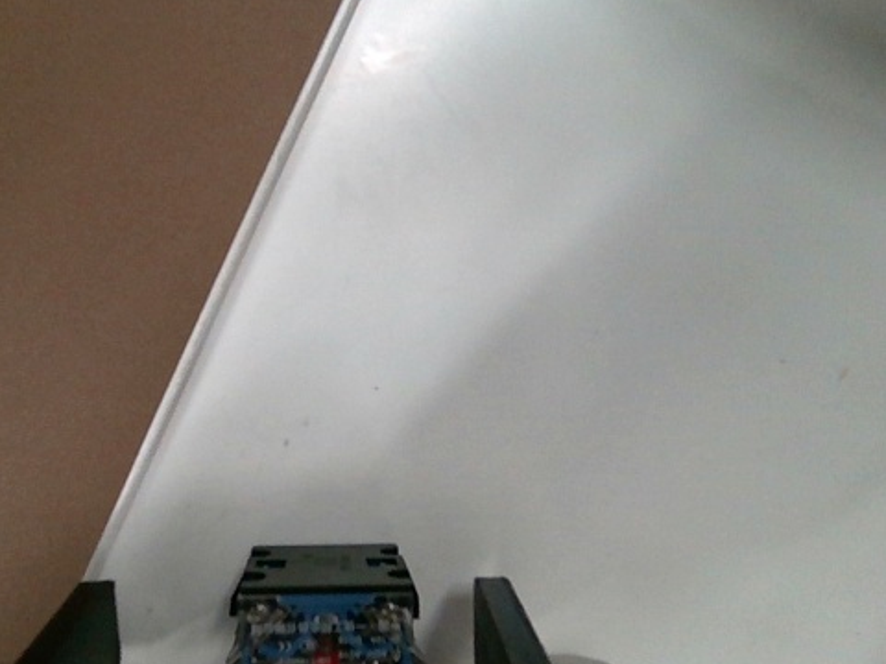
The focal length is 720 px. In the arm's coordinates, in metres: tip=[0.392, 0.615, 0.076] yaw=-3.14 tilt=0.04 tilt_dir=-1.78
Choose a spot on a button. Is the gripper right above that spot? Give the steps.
Button: pixel (323, 642)
Where the gripper would land: (296, 602)
Error right in the image ≈ 0.006 m
Error up in the image ≈ -0.001 m
Image right, in the arm's axes = (cos(yaw), sin(yaw)) = (cos(-3.14), sin(-3.14)) = (-1.000, -0.002)
Image up, in the arm's axes = (-sin(yaw), cos(yaw)) = (0.002, -1.000)
Move = error right * image right + error up * image up = 0.006 * (-1.000, -0.002) + (-0.001) * (0.002, -1.000) = (-0.006, 0.001) m
Target = tip + move = (0.392, 0.615) + (-0.006, 0.001) = (0.386, 0.616) m
Length of the move = sqrt((-0.006)^2 + 0.001^2) = 0.006 m
Lined up (within 0.02 m)? 0.006 < 0.02, so yes
